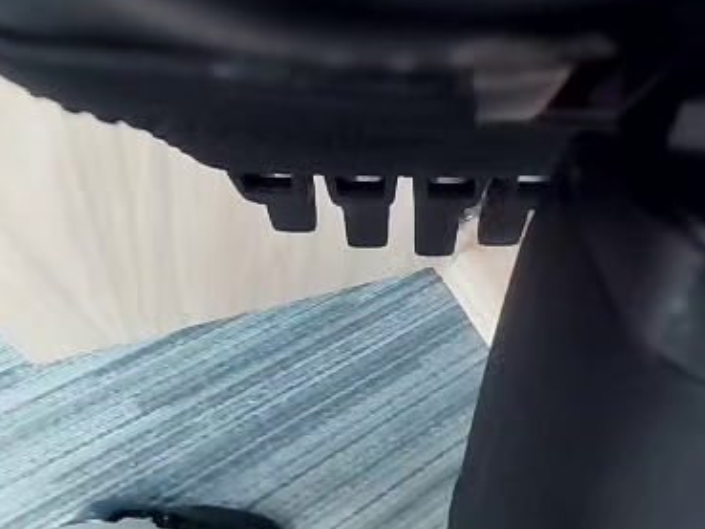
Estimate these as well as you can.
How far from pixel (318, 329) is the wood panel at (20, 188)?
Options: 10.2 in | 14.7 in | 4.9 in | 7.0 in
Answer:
14.7 in
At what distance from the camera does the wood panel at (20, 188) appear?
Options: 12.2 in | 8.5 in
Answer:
12.2 in
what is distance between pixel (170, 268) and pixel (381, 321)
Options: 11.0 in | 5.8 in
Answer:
11.0 in
